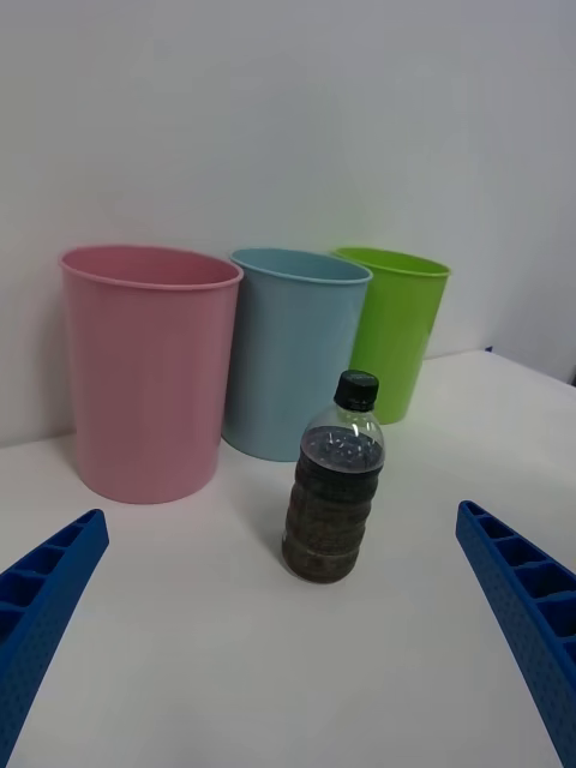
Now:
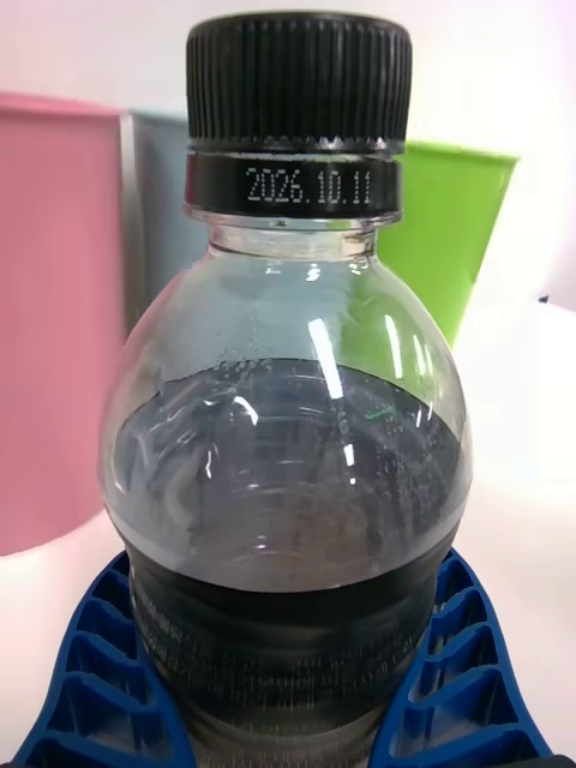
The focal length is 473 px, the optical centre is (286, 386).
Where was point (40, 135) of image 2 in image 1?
[223, 291]
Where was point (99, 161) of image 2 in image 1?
[236, 294]
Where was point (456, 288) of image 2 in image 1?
[416, 346]
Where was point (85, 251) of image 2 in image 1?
[226, 337]
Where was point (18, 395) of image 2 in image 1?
[191, 408]
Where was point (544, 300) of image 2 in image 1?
[489, 349]
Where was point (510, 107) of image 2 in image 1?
[454, 218]
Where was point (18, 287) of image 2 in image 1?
[202, 356]
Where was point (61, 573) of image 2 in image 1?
[197, 509]
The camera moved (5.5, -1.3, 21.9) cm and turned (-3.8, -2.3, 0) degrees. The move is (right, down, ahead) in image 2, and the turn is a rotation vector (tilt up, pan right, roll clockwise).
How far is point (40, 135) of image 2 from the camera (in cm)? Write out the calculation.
Match in image 1: (223, 291)
Lens distortion: small
Corrected for the turn = (223, 291) rotated by (3.8, 2.3, 0) degrees = (241, 258)
Disparity in x = 241 - 40 = 201 px
Pixels from centre = 241 - 286 = -45 px
Depth = (focal length * move right - pixels from centre * move ahead) / disparity = (473 * 5.5 - (-45) * 21.9) / 201 = (2601.5 - (-985.5)) / 201 = 3587 / 201 = 17.8 cm
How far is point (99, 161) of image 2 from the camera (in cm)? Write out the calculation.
Match in image 1: (236, 294)
Lens distortion: small
Corrected for the turn = (236, 294) rotated by (3.8, 2.3, 0) degrees = (255, 261)
Disparity in x = 255 - 99 = 156 px
Pixels from centre = 255 - 286 = -31 px
Depth = (focal length * move right - pixels from centre * move ahead) / disparity = (473 * 5.5 - (-31) * 21.9) / 156 = (2601.5 - (-678.9)) / 156 = 3280.4 / 156 = 21.0 cm
